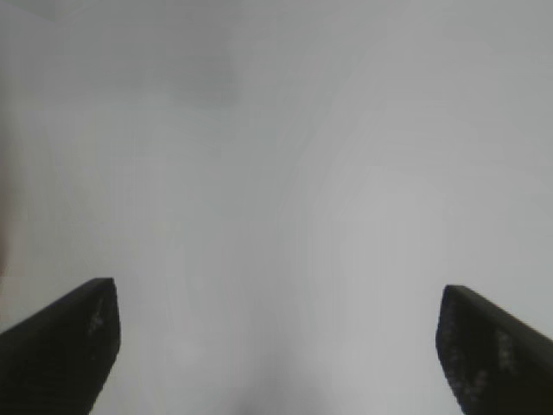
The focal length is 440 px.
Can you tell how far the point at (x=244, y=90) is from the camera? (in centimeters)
26.8 centimeters
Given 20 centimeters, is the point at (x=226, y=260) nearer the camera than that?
Nope
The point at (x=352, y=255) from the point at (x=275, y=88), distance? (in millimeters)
125 millimeters
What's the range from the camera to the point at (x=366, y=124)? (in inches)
11.1 inches
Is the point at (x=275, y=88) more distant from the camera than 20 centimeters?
Yep
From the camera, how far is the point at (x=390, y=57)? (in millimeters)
271 millimeters
